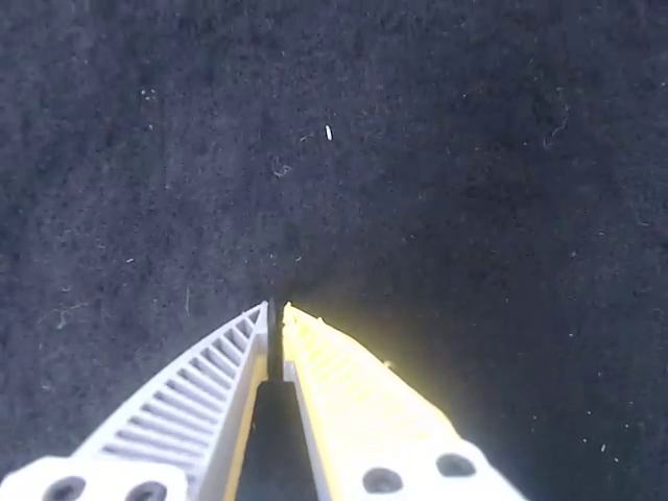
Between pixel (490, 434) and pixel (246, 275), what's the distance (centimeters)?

~8.3 cm

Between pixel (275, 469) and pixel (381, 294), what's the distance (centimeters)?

~5.5 cm

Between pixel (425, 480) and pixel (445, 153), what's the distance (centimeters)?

~9.6 cm

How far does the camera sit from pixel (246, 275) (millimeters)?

~134 mm

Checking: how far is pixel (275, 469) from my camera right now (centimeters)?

~12.6 cm

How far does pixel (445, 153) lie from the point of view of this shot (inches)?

~5.6 in

